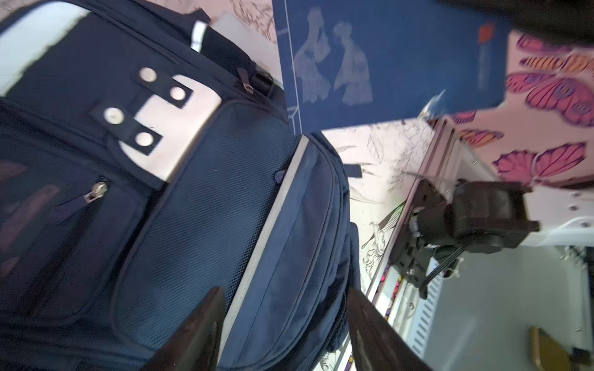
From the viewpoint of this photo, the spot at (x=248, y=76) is 28.4 centimetres away.
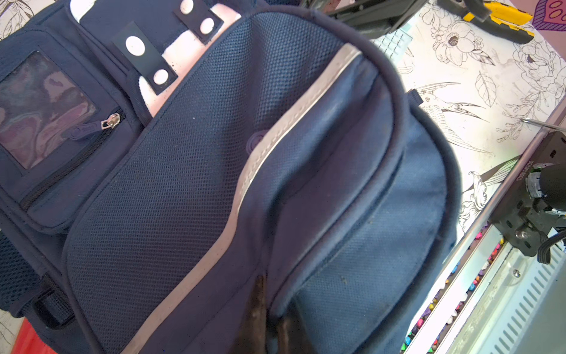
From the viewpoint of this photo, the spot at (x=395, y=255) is 8.2 centimetres away.
